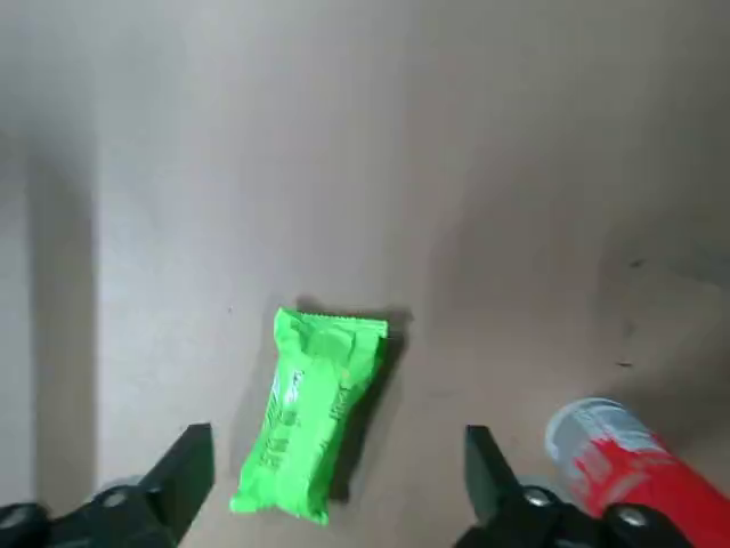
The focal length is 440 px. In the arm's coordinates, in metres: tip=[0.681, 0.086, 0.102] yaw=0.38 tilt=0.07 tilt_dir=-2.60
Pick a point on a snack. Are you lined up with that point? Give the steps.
Snack: at (309, 410)
Going straight down, the gripper lands at: (359, 367)
Error right in the image ~ -0.024 m
Error up in the image ~ -0.020 m
Image right, in the arm's axes = (cos(yaw), sin(yaw)) = (cos(0.38), sin(0.38)) = (0.929, 0.371)
Image up, in the arm's axes = (-sin(yaw), cos(yaw)) = (-0.371, 0.929)
Move = error right * image right + error up * image up = -0.024 * (0.929, 0.371) + (-0.020) * (-0.371, 0.929) = (-0.015, -0.027) m
Goal = tip + move = (0.681, 0.086) + (-0.015, -0.027) = (0.666, 0.059) m
Length of the move = sqrt((-0.015)**2 + (-0.027)**2) = 0.031 m
Lined up (within 0.02 m)? 0.031 >= 0.02, so no
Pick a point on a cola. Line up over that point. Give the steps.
Cola: at (633, 464)
Going straight down, the gripper lands at: (359, 367)
Error right in the image ~ 0.122 m
Error up in the image ~ -0.032 m
Image right, in the arm's axes = (cos(yaw), sin(yaw)) = (cos(0.38), sin(0.38)) = (0.929, 0.371)
Image up, in the arm's axes = (-sin(yaw), cos(yaw)) = (-0.371, 0.929)
Move = error right * image right + error up * image up = 0.122 * (0.929, 0.371) + (-0.032) * (-0.371, 0.929) = (0.125, 0.016) m
Goal = tip + move = (0.681, 0.086) + (0.125, 0.016) = (0.806, 0.102) m
Length of the move = sqrt(0.125**2 + 0.016**2) = 0.126 m
Already lined up (within 0.02 m)? 0.126 >= 0.02, so no
